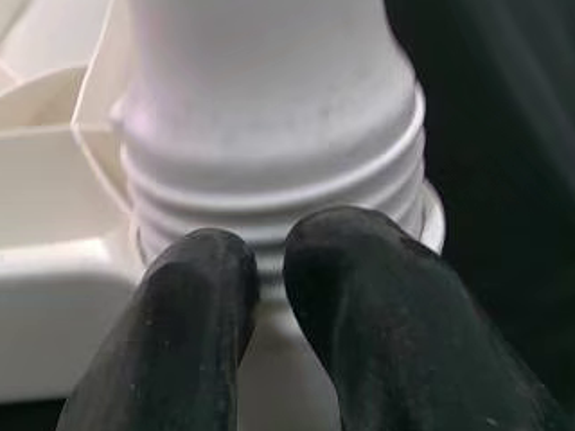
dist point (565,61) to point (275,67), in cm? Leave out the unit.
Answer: 20.8
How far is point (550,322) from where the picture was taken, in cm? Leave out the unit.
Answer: 17.6
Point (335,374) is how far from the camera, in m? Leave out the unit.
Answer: 0.085
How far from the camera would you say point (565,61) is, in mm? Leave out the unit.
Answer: 272
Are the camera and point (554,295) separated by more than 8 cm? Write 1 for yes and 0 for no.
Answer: 1
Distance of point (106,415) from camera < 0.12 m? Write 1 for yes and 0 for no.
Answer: 1
